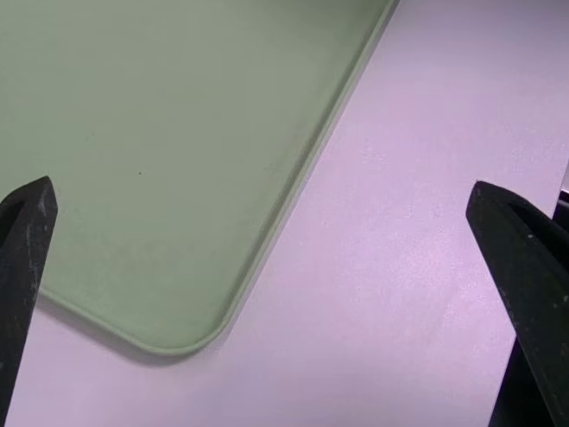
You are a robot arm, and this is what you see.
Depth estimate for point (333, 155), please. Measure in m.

It's roughly 0.351 m from the lens.

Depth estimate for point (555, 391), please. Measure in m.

It's roughly 0.099 m from the lens.

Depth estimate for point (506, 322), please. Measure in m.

It's roughly 0.324 m from the lens.

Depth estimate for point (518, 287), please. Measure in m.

It's roughly 0.110 m from the lens.

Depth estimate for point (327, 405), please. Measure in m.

It's roughly 0.293 m from the lens.

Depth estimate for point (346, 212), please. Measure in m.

It's roughly 0.337 m from the lens.

